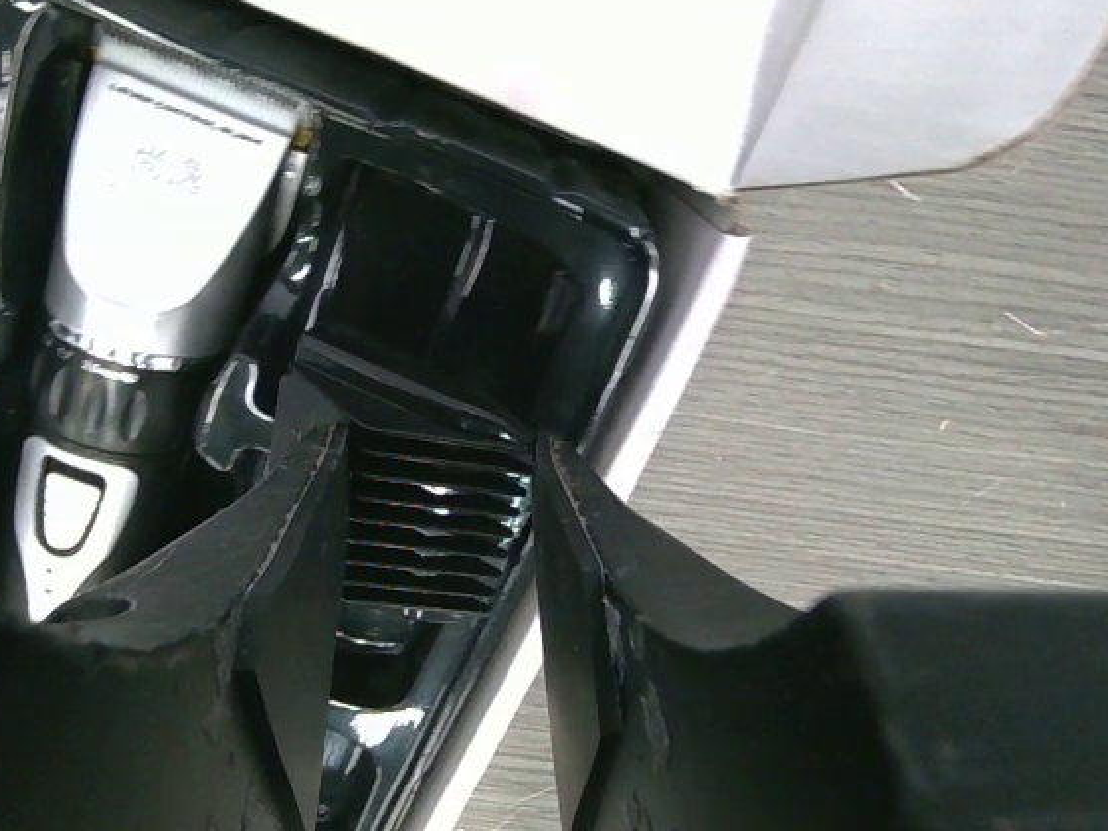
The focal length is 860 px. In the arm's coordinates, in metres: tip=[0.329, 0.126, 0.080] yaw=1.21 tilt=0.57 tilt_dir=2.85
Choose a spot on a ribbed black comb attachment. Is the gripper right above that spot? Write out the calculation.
Ribbed black comb attachment: pixel (424, 531)
Spot straight below the gripper: (448, 455)
Offset right in the picture ≈ -0.004 m
Offset up in the picture ≈ -0.012 m
Picture right, in the arm's axes = (cos(yaw), sin(yaw)) = (cos(1.21), sin(1.21)) = (0.353, 0.936)
Picture up, in the arm's axes = (-sin(yaw), cos(yaw)) = (-0.936, 0.353)
Move = offset right × picture right + offset up × picture up = -0.004 × (0.353, 0.936) + (-0.012) × (-0.936, 0.353) = (0.010, -0.008) m
New position = tip + move = (0.329, 0.126) + (0.010, -0.008) = (0.339, 0.118) m
Length of the move = √(0.010² + (-0.008)²) = 0.013 m
Lined up (within 0.02 m)? 0.013 < 0.02, so yes
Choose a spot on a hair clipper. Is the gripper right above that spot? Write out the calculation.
Hair clipper: pixel (147, 260)
Spot straight below the gripper: (448, 455)
Offset right in the picture ≈ -0.059 m
Offset up in the picture ≈ 0.029 m
Picture right, in the arm's axes = (cos(yaw), sin(yaw)) = (cos(1.21), sin(1.21)) = (0.353, 0.936)
Picture up, in the arm's axes = (-sin(yaw), cos(yaw)) = (-0.936, 0.353)
Move = offset right × picture right + offset up × picture up = -0.059 × (0.353, 0.936) + 0.029 × (-0.936, 0.353) = (-0.048, -0.045) m
New position = tip + move = (0.329, 0.126) + (-0.048, -0.045) = (0.281, 0.081) m
Length of the move = √((-0.048)² + (-0.045)²) = 0.066 m
Lined up (within 0.02 m)? 0.066 ≥ 0.02, so no
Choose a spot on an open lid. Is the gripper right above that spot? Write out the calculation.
Open lid: pixel (574, 0)
Spot straight below the gripper: (448, 455)
Offset right in the picture ≈ 0.019 m
Offset up in the picture ≈ 0.074 m
Picture right, in the arm's axes = (cos(yaw), sin(yaw)) = (cos(1.21), sin(1.21)) = (0.353, 0.936)
Picture up, in the arm's axes = (-sin(yaw), cos(yaw)) = (-0.936, 0.353)
Move = offset right × picture right + offset up × picture up = 0.019 × (0.353, 0.936) + 0.074 × (-0.936, 0.353) = (-0.063, 0.044) m
New position = tip + move = (0.329, 0.126) + (-0.063, 0.044) = (0.266, 0.170) m
Length of the move = √((-0.063)² + 0.044²) = 0.077 m
Lined up (within 0.02 m)? 0.077 ≥ 0.02, so no
